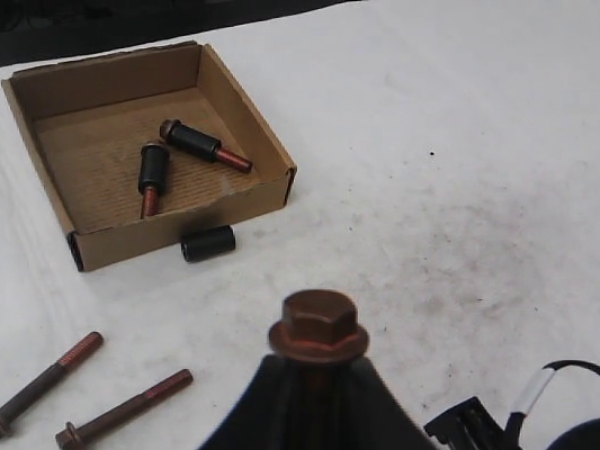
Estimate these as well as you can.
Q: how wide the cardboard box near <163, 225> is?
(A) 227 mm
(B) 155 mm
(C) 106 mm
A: (B) 155 mm
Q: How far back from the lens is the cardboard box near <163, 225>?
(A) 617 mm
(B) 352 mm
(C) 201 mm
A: (B) 352 mm
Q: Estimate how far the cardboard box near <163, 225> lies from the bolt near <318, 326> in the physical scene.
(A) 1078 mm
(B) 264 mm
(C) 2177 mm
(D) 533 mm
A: (B) 264 mm
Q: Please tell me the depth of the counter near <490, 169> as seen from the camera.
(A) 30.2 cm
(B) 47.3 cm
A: (B) 47.3 cm
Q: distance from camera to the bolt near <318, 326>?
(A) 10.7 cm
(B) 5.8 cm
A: (A) 10.7 cm
